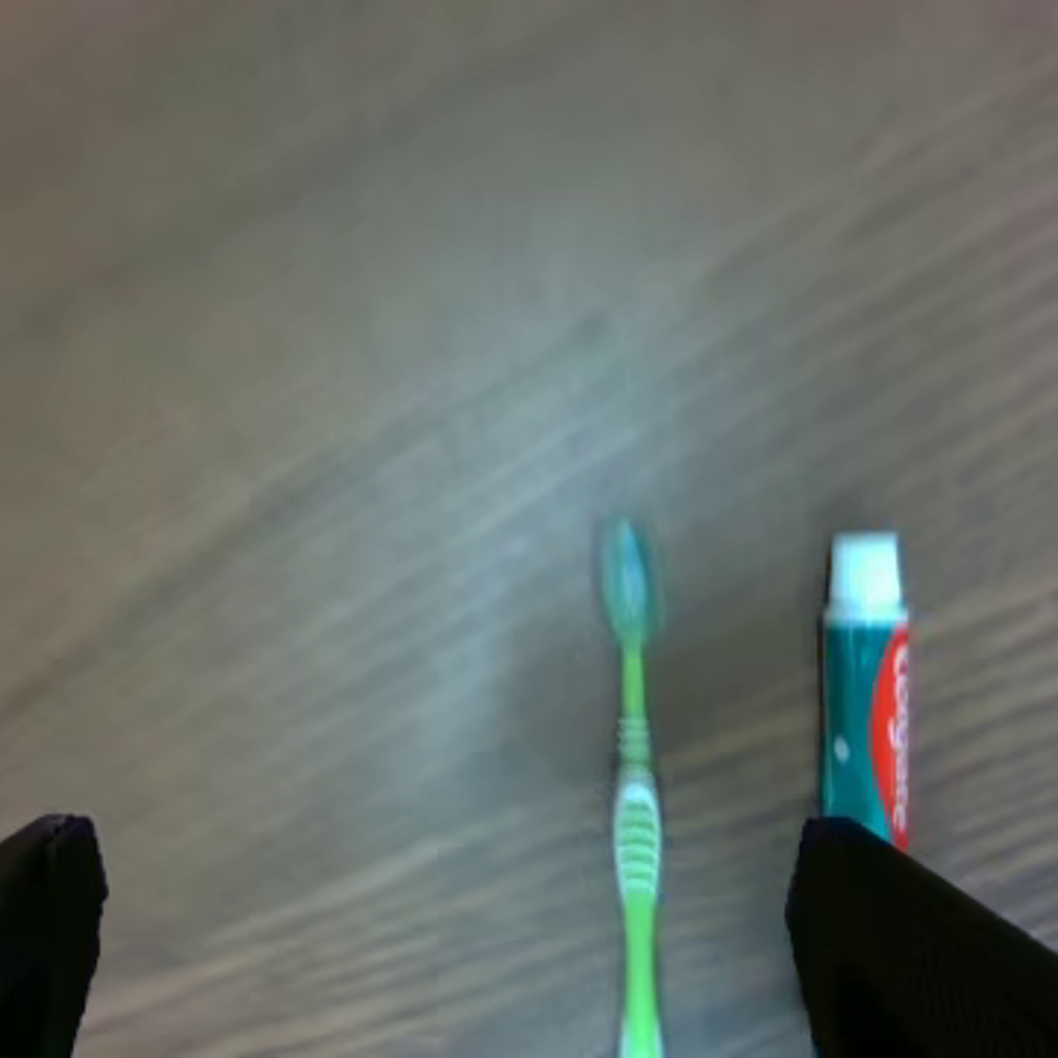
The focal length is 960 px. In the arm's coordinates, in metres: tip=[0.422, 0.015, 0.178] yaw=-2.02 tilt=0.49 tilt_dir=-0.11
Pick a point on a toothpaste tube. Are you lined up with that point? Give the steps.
Toothpaste tube: pixel (865, 615)
Going straight down, the gripper lands at: (543, 660)
Gap right in the image ≈ 0.085 m
Gap up in the image ≈ 0.017 m
Image right, in the arm's axes = (cos(yaw), sin(yaw)) = (cos(-2.02), sin(-2.02)) = (-0.434, -0.901)
Image up, in the arm's axes = (-sin(yaw), cos(yaw)) = (0.901, -0.434)
Move = gap right × image right + gap up × image up = 0.085 × (-0.434, -0.901) + 0.017 × (0.901, -0.434) = (-0.022, -0.084) m
New position = tip + move = (0.422, 0.015) + (-0.022, -0.084) = (0.400, -0.069) m
Distance to move = √((-0.022)² + (-0.084)²) = 0.087 m
Lined up (within 0.02 m)? 0.087 ≥ 0.02, so no
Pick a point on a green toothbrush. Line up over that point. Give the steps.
Green toothbrush: pixel (630, 592)
Going straight down, the gripper lands at: (543, 660)
Gap right in the image ≈ 0.025 m
Gap up in the image ≈ 0.021 m
Image right, in the arm's axes = (cos(yaw), sin(yaw)) = (cos(-2.02), sin(-2.02)) = (-0.434, -0.901)
Image up, in the arm's axes = (-sin(yaw), cos(yaw)) = (0.901, -0.434)
Move = gap right × image right + gap up × image up = 0.025 × (-0.434, -0.901) + 0.021 × (0.901, -0.434) = (0.008, -0.032) m
New position = tip + move = (0.422, 0.015) + (0.008, -0.032) = (0.430, -0.017) m
Distance to move = √(0.008² + (-0.032)²) = 0.033 m
Lined up before moving (within 0.02 m)? 0.033 ≥ 0.02, so no
